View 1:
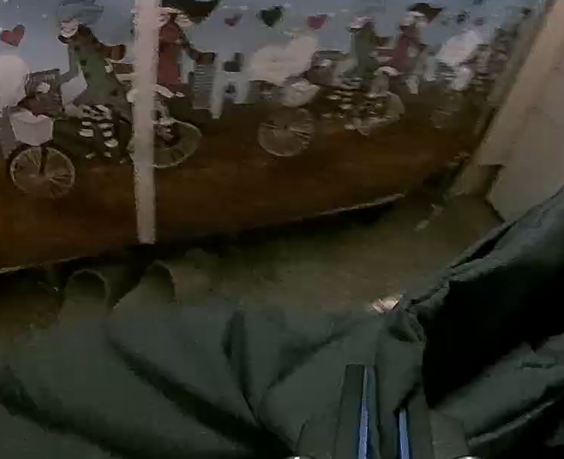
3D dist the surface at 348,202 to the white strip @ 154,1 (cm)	57.0
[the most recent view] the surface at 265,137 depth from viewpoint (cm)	68.8
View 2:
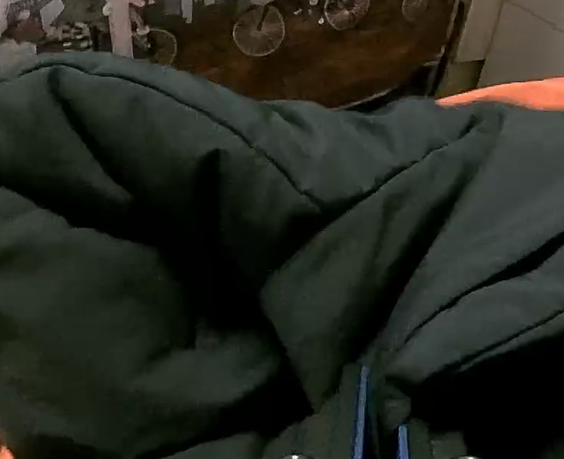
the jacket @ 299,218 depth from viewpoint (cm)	14.6
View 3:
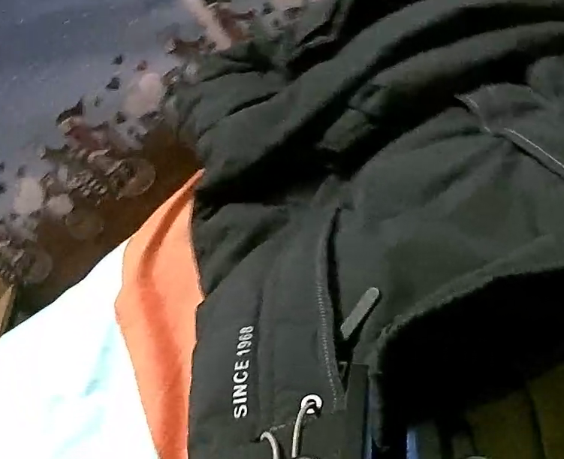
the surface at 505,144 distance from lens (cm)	22.8
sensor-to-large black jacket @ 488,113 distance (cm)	26.6
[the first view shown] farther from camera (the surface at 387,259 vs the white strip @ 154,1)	surface at 387,259
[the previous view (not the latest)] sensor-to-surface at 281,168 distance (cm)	14.9
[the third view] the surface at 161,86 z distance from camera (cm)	90.5
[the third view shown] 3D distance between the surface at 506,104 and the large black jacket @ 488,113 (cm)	1.7
